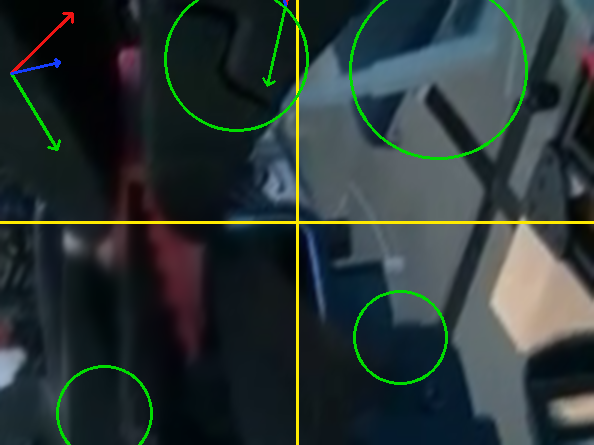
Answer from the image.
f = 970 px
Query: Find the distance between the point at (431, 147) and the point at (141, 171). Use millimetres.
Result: About 2693 millimeters apart.
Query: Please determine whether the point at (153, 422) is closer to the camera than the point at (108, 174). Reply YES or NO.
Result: NO
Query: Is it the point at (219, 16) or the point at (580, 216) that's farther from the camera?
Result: Looks like the point at (580, 216).
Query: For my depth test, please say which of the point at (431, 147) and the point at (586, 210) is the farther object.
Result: The point at (431, 147), by depth.
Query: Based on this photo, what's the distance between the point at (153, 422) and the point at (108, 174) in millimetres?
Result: Around 45 millimeters, point to point.
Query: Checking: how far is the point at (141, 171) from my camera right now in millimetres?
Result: Roughly 92 millimeters from the viewpoint.
